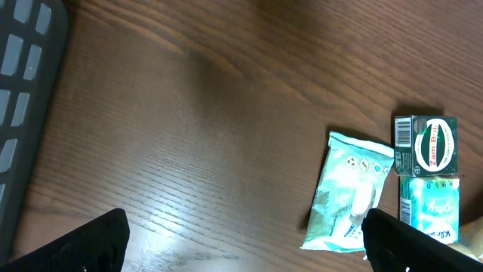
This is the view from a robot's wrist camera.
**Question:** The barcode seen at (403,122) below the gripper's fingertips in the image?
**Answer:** Nope

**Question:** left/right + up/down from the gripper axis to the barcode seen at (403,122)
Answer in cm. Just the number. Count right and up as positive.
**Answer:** +17.2, -2.9

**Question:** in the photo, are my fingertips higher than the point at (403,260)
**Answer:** Yep

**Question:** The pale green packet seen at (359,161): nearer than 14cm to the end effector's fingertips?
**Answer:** Nope

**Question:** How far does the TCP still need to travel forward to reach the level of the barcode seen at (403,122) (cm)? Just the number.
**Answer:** 17.1

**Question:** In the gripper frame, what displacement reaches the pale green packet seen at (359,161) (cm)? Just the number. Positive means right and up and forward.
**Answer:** +11.6, -5.7, +13.8

